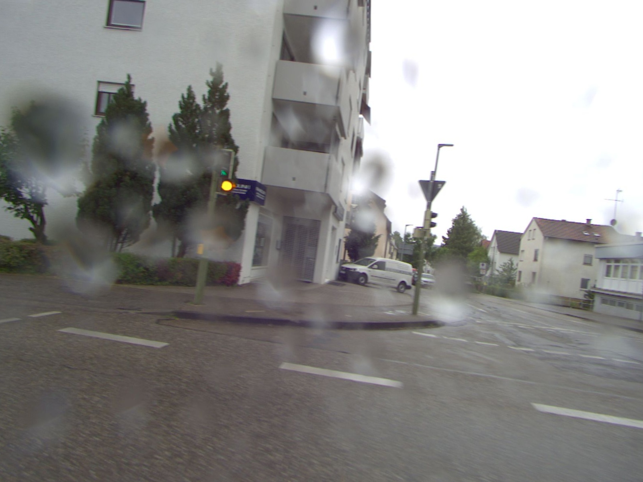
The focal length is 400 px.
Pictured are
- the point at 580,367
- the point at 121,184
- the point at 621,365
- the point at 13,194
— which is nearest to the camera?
the point at 580,367

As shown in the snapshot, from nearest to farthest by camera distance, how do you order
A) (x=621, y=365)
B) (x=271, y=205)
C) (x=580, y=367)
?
(x=580, y=367), (x=621, y=365), (x=271, y=205)

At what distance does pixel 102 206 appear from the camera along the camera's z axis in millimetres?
8977

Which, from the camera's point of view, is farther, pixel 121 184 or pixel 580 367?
pixel 121 184

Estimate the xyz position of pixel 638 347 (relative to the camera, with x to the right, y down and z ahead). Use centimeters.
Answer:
(898, 290, 1078)

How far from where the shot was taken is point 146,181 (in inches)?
375

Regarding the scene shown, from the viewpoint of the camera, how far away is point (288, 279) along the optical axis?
16.3 metres

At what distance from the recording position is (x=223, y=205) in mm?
10347

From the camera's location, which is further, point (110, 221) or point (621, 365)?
point (110, 221)

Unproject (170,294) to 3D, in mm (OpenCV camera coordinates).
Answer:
(-3286, 1121, 8801)

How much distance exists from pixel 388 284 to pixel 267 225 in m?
9.70

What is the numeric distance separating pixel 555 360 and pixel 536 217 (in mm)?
49718

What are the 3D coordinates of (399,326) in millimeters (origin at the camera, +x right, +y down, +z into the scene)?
(1875, 1973, 9357)

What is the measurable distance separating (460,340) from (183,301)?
236 inches

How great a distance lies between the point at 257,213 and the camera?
1318 centimetres

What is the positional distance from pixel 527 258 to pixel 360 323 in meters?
50.8

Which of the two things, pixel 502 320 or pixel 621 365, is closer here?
pixel 621 365

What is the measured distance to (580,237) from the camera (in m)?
46.3

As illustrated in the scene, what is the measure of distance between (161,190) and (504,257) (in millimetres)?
65880

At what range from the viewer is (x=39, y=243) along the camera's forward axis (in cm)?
1086

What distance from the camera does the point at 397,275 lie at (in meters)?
23.6

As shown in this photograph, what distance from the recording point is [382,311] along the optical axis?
1113cm

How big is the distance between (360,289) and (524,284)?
38415 mm
